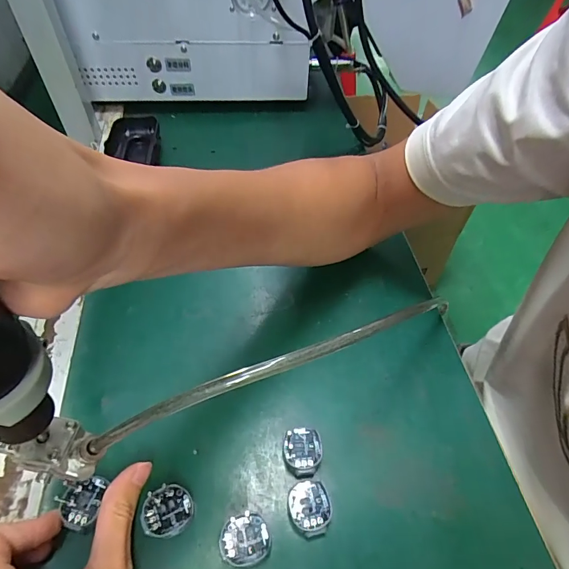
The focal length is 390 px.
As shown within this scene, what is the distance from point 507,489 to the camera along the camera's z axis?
0.24 m

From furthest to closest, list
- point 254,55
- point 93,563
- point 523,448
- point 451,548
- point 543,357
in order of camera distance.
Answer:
point 254,55
point 523,448
point 543,357
point 451,548
point 93,563

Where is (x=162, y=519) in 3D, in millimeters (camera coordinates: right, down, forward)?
(-70, 135, 224)

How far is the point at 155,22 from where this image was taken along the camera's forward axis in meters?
0.53

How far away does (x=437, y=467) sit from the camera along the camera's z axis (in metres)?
0.25

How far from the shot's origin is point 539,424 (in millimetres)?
346

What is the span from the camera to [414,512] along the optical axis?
23.5 cm

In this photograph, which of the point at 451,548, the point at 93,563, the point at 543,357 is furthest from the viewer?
the point at 543,357

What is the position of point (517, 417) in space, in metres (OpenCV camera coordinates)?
(0.217, 0.124, 0.365)

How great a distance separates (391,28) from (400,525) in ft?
2.08

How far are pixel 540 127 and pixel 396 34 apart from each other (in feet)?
1.65

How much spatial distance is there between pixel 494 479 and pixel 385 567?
0.09 meters

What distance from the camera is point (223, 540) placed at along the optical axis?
0.22 m

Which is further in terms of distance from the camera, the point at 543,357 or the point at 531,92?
the point at 543,357

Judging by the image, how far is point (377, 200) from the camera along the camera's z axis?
0.28 meters

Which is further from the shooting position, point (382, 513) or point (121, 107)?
point (121, 107)

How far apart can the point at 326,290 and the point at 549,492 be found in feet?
0.88

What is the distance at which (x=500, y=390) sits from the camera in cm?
37.4

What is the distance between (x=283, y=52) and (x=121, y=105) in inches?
8.68

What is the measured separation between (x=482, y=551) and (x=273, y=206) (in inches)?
8.93

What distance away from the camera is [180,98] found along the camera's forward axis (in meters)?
0.51

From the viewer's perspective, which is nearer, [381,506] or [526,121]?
[526,121]

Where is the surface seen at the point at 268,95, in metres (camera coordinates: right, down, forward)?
(-0.021, -0.242, 0.508)
